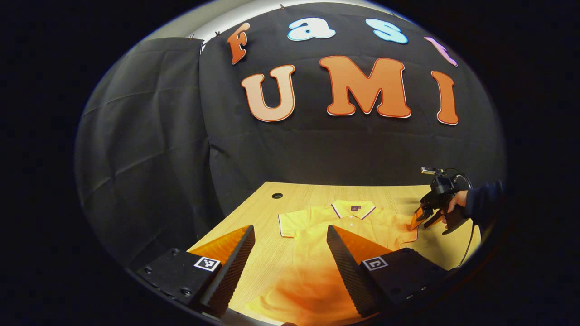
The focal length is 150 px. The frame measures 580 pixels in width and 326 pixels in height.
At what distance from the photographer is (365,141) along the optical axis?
0.59 metres

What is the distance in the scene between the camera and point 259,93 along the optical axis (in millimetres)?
653

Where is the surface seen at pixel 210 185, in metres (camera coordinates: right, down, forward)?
(-0.544, 0.147, 0.885)

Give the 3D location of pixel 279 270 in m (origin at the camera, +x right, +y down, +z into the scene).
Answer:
(-0.028, 0.335, 0.315)

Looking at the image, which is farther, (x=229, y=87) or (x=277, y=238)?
(x=229, y=87)

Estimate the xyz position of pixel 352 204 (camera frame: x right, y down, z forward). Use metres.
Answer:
(0.259, 0.176, 0.537)

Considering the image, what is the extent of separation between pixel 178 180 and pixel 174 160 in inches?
5.28

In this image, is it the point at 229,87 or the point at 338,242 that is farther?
the point at 229,87

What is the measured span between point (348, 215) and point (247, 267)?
41.2cm

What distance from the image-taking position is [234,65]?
2.050 feet

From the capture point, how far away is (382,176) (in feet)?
2.09

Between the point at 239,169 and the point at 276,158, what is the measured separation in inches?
9.96

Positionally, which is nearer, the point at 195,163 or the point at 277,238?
the point at 277,238

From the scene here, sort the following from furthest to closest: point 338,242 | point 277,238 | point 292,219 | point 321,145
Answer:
point 321,145, point 292,219, point 277,238, point 338,242

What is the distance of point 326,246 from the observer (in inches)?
14.65

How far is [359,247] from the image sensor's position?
0.318 feet

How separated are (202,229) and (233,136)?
2.454 feet

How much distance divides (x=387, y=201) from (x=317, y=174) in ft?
1.28

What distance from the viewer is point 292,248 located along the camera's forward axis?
39.3cm

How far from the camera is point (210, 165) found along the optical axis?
88.2 cm

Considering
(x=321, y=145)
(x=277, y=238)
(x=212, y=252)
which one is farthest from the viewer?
(x=321, y=145)

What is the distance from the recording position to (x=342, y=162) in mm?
681

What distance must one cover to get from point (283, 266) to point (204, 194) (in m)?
0.76
